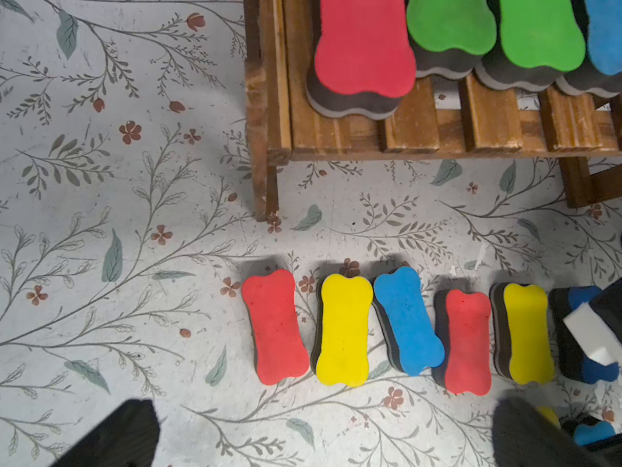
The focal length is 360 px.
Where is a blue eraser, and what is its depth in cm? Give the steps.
Pixel: (417, 348)
Edge pixels: (383, 329), (428, 314)
Apparent span = √((428 − 383)² + (329 − 314)²) = 47 px
Actual span ≈ 3.5 cm
Depth = focal length × actual span / apparent span = 360 × 3.5 / 47 = 26.8 cm
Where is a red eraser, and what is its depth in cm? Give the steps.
Pixel: (267, 292)
Edge pixels: (253, 331), (297, 323)
Apparent span = √((297 − 253)² + (331 − 323)²) = 45 px
Actual span ≈ 3.1 cm
Depth = focal length × actual span / apparent span = 360 × 3.1 / 45 = 24.8 cm
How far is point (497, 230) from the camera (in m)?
0.315
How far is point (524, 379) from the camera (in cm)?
27.3
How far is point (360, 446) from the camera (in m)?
0.261
